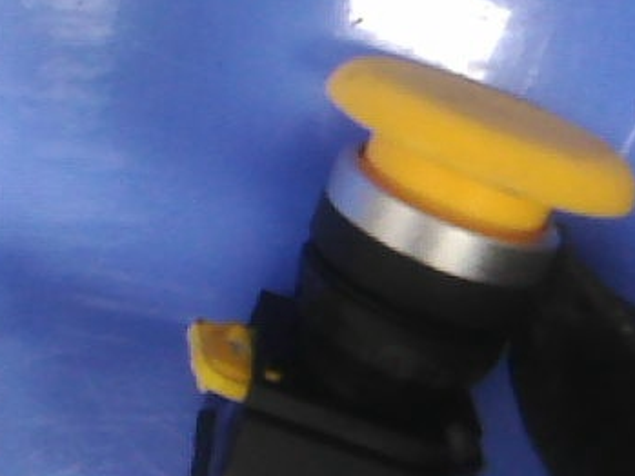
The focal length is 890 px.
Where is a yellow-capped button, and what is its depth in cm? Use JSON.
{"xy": [461, 148], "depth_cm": 10.0}
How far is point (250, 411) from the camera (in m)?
0.111
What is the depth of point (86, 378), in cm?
14.0
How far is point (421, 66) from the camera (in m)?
0.127
